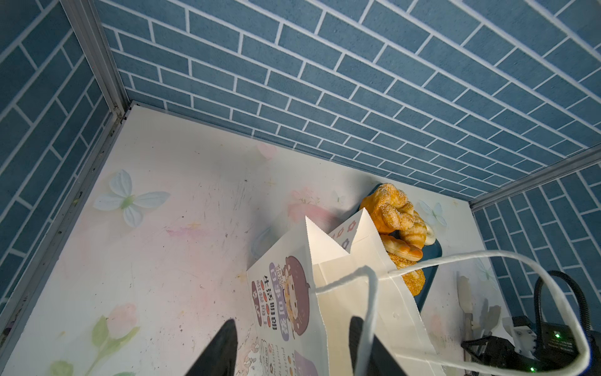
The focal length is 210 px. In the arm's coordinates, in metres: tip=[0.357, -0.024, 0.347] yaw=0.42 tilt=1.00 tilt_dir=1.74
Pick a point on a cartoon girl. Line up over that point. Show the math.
Cartoon girl: at (293, 310)
Spot straight below the gripper: (221, 326)
Offset right in the image ≈ 0.045 m
Offset up in the image ≈ 0.013 m
Image right, in the arm's axes = (cos(yaw), sin(yaw)) = (cos(0.42), sin(0.42)) = (0.913, 0.408)
Image up, in the arm's axes = (-sin(yaw), cos(yaw)) = (-0.408, 0.913)
Move = offset right · image right + offset up · image up = 0.045 · (0.913, 0.408) + 0.013 · (-0.408, 0.913) = (0.036, 0.030) m
New position = tip + move = (0.357, -0.024) + (0.036, 0.030) = (0.393, 0.006) m
Length of the move = √(0.036² + 0.030²) = 0.047 m
Lined up before the move (within 0.02 m)? 0.047 ≥ 0.02, so no
